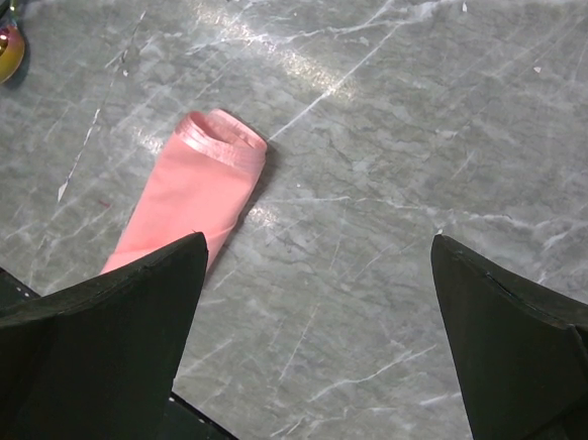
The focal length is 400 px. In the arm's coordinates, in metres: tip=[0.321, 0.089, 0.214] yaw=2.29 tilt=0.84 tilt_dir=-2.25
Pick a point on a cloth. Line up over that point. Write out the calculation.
Cloth: at (203, 180)
Where the gripper would land: (370, 204)
Gap right in the picture ~ -0.143 m
Gap up in the picture ~ 0.020 m
Picture right, in the arm's axes = (cos(yaw), sin(yaw)) = (cos(2.29), sin(2.29)) = (-0.659, 0.752)
Picture up, in the arm's axes = (-sin(yaw), cos(yaw)) = (-0.752, -0.659)
Move = gap right * picture right + gap up * picture up = -0.143 * (-0.659, 0.752) + 0.020 * (-0.752, -0.659) = (0.079, -0.121) m
Goal = tip + move = (0.321, 0.089) + (0.079, -0.121) = (0.400, -0.032) m
Length of the move = sqrt(0.079**2 + (-0.121)**2) = 0.145 m
Lined up before the move (within 0.02 m)? 0.145 >= 0.02, so no
